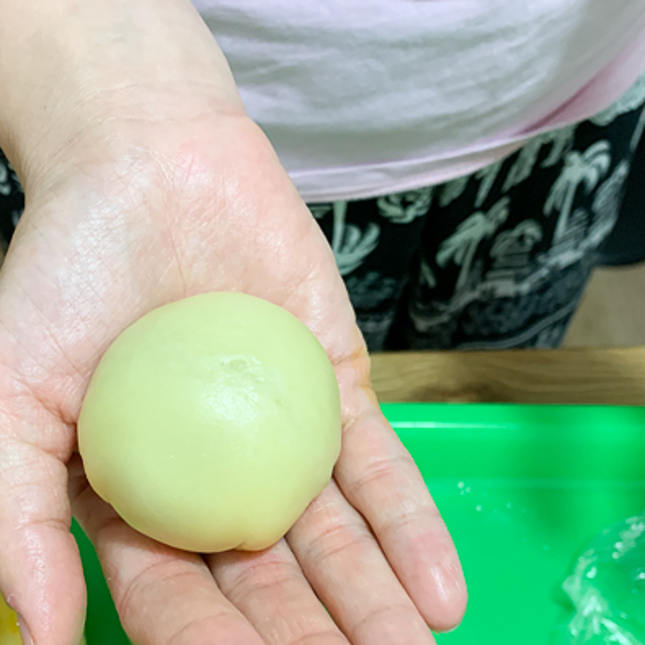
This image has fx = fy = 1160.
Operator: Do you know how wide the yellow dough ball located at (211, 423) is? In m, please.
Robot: approximately 0.063 m
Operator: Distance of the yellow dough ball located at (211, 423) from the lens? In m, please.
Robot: approximately 0.278 m
